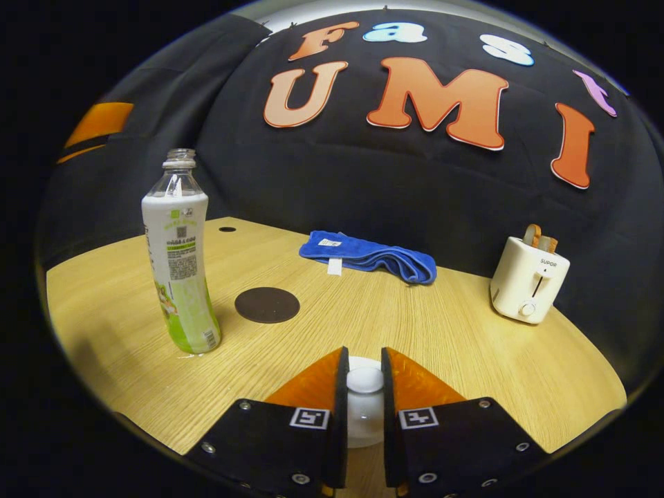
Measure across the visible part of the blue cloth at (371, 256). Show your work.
Physical size ≈ 30.7 cm
Edge pixels: (307, 241), (436, 272)
Size in pixels = √((436 - 307)² + (272 - 241)²) = 133 px
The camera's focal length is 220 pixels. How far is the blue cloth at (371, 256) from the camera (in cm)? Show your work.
Depth = focal length × physical size / size in pixels = 220 × 30.7 / 133 = 50.8 cm
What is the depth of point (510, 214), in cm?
44.6
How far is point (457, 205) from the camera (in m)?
0.484
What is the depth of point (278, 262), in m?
0.429
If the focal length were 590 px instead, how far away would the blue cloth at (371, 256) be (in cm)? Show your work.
Depth = focal length × physical size / size in pixels = 590 × 30.7 / 133 = 136.2 cm
